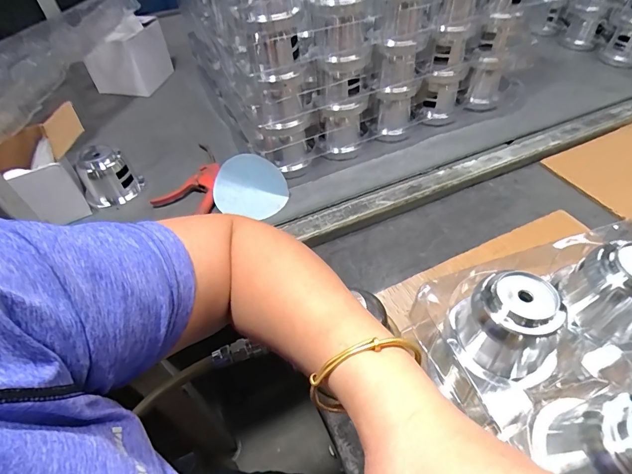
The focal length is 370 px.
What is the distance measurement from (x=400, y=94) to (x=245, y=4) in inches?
12.18

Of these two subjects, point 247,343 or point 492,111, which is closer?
point 247,343

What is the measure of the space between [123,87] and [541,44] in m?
1.04

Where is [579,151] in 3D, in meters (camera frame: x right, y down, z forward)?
(0.466, -0.152, 0.659)

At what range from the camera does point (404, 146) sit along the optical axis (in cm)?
67.9

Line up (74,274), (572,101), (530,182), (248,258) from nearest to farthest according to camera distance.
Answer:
(74,274) → (248,258) → (530,182) → (572,101)

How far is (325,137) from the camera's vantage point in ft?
2.07

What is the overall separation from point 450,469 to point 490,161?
59.8cm

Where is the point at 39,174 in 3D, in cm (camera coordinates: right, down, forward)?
(-40.5, -9.2, 54.8)

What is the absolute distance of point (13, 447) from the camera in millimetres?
139

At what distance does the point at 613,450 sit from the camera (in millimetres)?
231

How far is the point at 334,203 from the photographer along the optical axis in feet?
1.91

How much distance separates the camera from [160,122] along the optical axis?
0.85m

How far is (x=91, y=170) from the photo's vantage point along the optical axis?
57.8 cm

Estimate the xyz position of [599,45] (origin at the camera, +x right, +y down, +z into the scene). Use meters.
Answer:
(0.688, -0.465, 0.907)

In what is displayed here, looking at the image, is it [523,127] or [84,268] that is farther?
[523,127]

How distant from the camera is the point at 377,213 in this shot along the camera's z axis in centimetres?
56.8

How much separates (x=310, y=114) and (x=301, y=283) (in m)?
0.40

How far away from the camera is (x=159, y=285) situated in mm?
213

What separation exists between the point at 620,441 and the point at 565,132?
0.61 m

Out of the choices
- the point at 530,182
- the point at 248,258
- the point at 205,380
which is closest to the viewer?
the point at 248,258

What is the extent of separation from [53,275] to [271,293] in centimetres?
11.5

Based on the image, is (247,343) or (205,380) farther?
(205,380)
